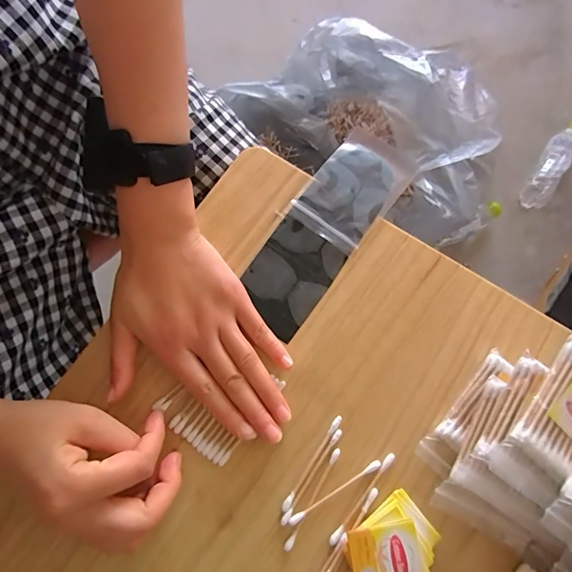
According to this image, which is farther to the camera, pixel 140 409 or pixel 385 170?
pixel 385 170

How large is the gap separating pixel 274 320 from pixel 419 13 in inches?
45.21

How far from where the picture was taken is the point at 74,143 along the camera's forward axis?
1.114ft

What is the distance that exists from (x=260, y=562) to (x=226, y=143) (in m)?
0.337

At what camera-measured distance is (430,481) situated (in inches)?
11.37

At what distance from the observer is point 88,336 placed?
40.8 cm

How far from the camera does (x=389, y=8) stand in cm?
114.6

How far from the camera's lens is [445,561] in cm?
28.0

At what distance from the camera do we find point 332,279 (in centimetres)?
33.6

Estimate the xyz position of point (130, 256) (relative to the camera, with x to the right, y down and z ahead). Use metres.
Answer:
(-0.110, -0.021, 0.300)

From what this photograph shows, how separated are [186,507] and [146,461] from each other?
0.057m

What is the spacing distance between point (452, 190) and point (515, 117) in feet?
1.426

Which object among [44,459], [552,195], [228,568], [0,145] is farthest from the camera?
[552,195]

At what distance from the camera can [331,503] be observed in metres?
0.291

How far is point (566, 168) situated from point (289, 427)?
93.6 cm

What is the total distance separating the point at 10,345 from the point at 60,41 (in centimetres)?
23.9

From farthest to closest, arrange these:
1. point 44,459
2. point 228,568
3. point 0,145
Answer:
point 0,145 → point 228,568 → point 44,459

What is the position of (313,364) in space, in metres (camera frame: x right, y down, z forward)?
(0.021, 0.058, 0.316)

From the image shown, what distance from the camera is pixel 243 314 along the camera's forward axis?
0.311 metres

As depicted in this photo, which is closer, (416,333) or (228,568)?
(228,568)

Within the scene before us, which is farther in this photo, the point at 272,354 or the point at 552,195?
the point at 552,195

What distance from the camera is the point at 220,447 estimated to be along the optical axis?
0.299 meters

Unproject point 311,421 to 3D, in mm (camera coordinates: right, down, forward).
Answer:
(19, 97, 304)
